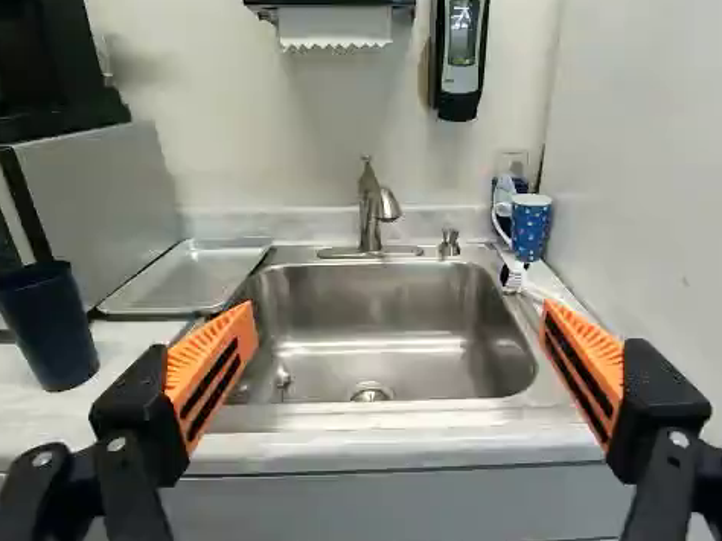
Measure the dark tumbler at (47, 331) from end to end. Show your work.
True span ≈ 17.9 cm
Edges: (26, 267), (67, 388)
Span in the image = √((67 - 26)² + (388 - 267)²) = 128 px
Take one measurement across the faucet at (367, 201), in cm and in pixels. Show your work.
True span ≈ 23.7 cm
Edges: (365, 156), (370, 256)
Span in the image = √((370 - 365)² + (256 - 156)²) = 100 px
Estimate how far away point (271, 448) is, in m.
0.43
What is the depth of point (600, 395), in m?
0.13
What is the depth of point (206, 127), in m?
0.88
